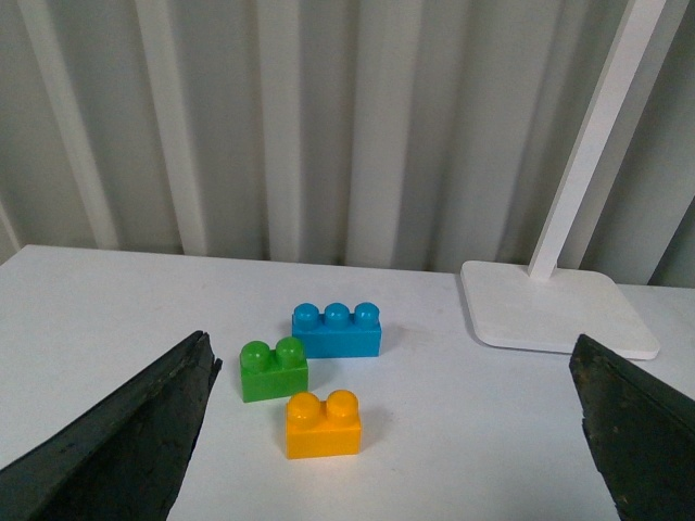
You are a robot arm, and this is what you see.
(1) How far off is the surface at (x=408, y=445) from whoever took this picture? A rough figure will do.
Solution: Its depth is about 40 centimetres.
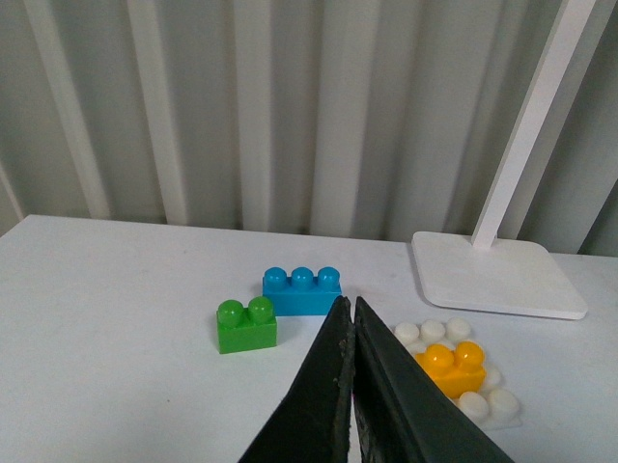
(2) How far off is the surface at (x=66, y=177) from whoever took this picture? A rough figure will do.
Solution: Its depth is about 69 centimetres.
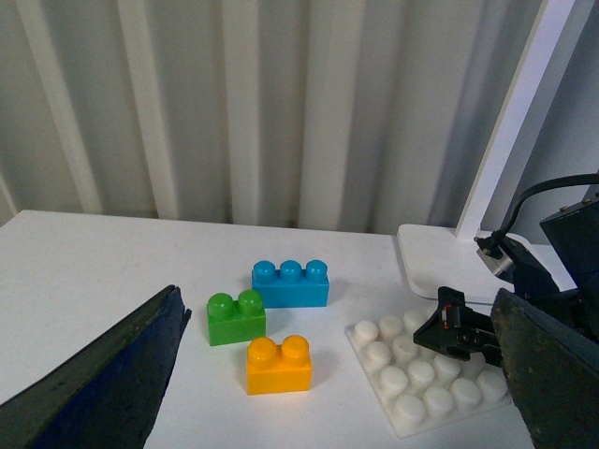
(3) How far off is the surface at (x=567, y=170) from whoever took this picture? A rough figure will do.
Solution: Its depth is about 62 centimetres.
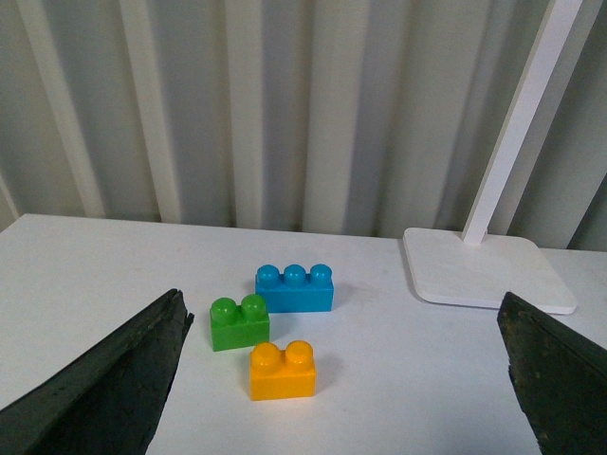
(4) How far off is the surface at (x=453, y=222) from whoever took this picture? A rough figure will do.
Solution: Its depth is about 71 centimetres.
